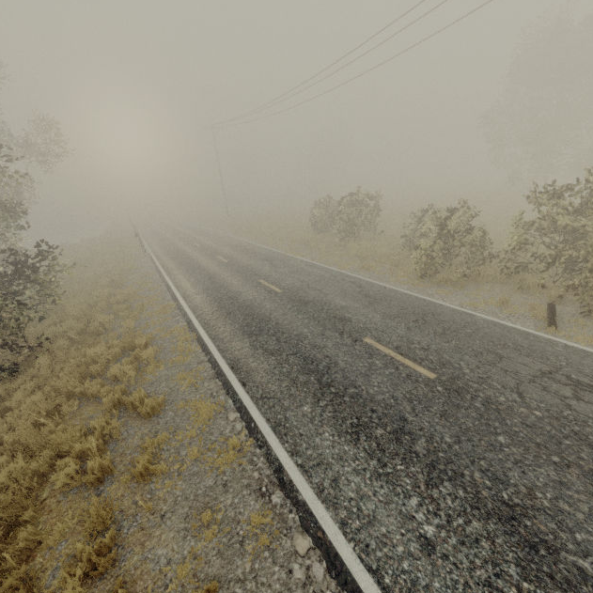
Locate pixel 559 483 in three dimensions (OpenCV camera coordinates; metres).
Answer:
(3.69, 2.62, 4.24)

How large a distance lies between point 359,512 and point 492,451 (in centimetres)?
238

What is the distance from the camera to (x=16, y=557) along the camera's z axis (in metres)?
4.43

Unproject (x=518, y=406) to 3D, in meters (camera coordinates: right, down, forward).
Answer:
(4.10, 2.03, 5.58)

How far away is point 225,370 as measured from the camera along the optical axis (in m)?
7.99

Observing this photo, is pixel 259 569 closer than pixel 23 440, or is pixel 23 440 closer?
pixel 259 569

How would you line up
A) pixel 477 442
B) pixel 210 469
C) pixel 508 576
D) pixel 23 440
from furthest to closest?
pixel 23 440 > pixel 210 469 > pixel 477 442 > pixel 508 576

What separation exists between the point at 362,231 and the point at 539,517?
20681 millimetres

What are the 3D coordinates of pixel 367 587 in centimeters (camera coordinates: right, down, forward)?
(84, 341, 353)

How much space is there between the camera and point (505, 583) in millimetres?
3371

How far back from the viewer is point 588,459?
4.50 meters

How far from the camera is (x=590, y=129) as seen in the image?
26685 mm

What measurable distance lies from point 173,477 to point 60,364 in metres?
6.53

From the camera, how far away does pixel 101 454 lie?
6010 millimetres

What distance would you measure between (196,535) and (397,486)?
305 cm

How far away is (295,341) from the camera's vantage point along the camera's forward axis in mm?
8749

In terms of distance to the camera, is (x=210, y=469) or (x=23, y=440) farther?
(x=23, y=440)

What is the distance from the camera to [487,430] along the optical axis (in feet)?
17.0

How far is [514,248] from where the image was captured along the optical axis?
10.1 meters

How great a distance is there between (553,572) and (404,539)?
1.58m

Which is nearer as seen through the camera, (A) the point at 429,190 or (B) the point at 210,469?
(B) the point at 210,469

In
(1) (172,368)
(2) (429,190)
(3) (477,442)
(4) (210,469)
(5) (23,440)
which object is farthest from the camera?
(2) (429,190)

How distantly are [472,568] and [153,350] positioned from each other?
923 cm
